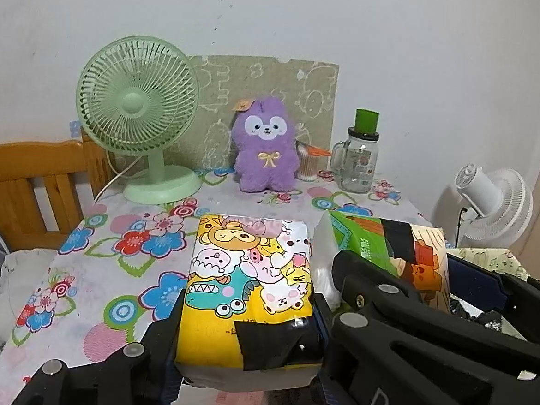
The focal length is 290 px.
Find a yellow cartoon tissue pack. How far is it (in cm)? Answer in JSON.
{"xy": [248, 333], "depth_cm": 9.0}
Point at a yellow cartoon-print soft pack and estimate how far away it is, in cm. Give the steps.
Pixel: (248, 272)
Edges: (186, 288), (309, 298)
Size in the image = sqrt((309 - 186)^2 + (298 - 288)^2) = 123 px
Real size: about 4.6 cm
Depth = focal length * real size / size in the image = 290 * 4.6 / 123 = 10.8 cm
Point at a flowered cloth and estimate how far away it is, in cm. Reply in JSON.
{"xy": [117, 275], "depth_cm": 37.1}
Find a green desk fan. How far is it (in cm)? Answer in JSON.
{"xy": [137, 89], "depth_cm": 39.2}
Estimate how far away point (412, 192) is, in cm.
80.1
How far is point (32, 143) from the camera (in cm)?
59.3
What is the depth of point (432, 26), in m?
0.522
